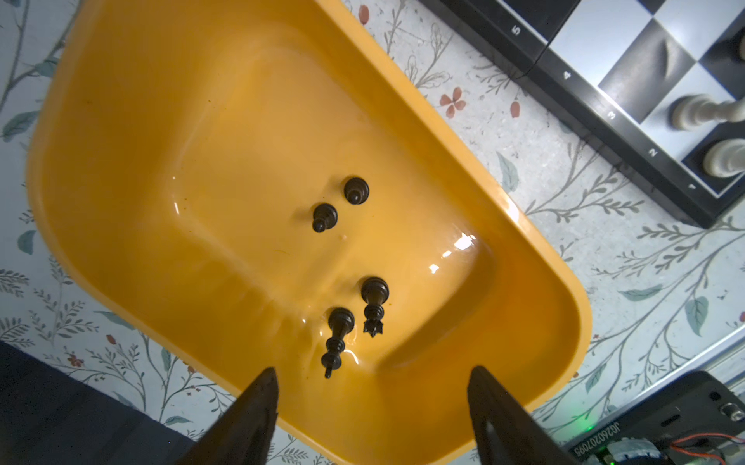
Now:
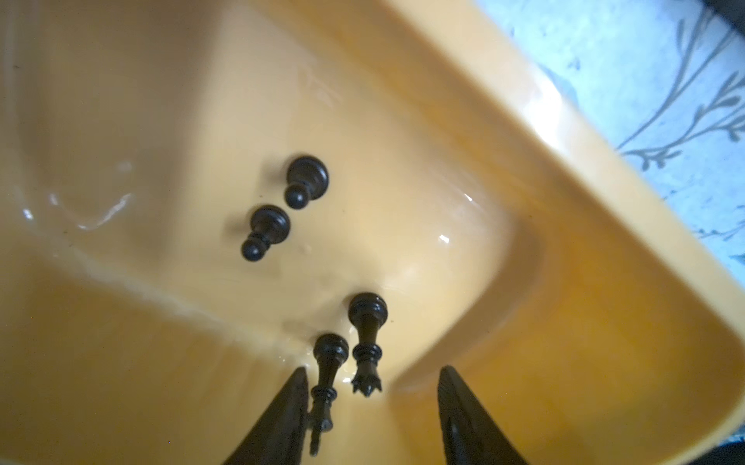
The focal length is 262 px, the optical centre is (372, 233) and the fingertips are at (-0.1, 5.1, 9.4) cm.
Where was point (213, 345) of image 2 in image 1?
[260, 297]
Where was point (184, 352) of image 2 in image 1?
[242, 296]
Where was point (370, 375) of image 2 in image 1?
[376, 320]
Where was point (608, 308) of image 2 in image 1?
[530, 301]
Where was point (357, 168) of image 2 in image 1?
[387, 192]
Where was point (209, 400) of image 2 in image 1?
[255, 332]
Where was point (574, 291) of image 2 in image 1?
[514, 296]
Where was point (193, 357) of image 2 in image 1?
[247, 301]
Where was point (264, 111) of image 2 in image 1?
[339, 147]
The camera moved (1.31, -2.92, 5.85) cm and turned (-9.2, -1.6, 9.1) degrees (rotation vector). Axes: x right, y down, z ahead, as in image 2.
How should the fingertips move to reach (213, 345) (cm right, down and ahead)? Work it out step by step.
Same point in image 1: (260, 297)
Lens distortion: small
Corrected for the turn = (260, 297) rotated by (9.2, 1.6, -9.1) degrees = (280, 269)
Shift in y = 269 - 345 = -76 px
Pixels from centre = 269 - 233 = 36 px
Depth = (focal length × move down - pixels from centre × move ahead) / shift = (262 × (-2.92) - 36 × 5.85) / (-76) = (-765.04 - 210.6) / (-76) = -975.64 / (-76) = 12.8 cm
Right of the camera ≈ -7.8 cm
Down from the camera ≈ 5.2 cm
From the fingertips = (right, down, depth) - fingertips = (-7.8, 5.2, 12.8) - (-0.1, 5.1, 9.4) = (-7.7, 0.1, 3.4) cm
Is that point where the fingertips would close? no
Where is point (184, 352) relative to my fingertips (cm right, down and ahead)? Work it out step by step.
Same point in image 1: (242, 296)
Lens distortion: small
Corrected for the turn = (242, 296) rotated by (9.2, 1.6, -9.1) degrees = (263, 271)
Shift in y = 271 - 352 = -81 px
Pixels from centre = 271 - 233 = 38 px
Depth = (focal length × move down - pixels from centre × move ahead) / shift = (262 × (-2.92) - 38 × 5.85) / (-81) = (-765.04 - 222.3) / (-81) = -987.34 / (-81) = 12.2 cm
Right of the camera ≈ -8.8 cm
Down from the camera ≈ 5.2 cm
From the fingertips = (right, down, depth) - fingertips = (-8.8, 5.2, 12.2) - (-0.1, 5.1, 9.4) = (-8.7, 0.1, 2.8) cm
Is that point where the fingertips would close? no
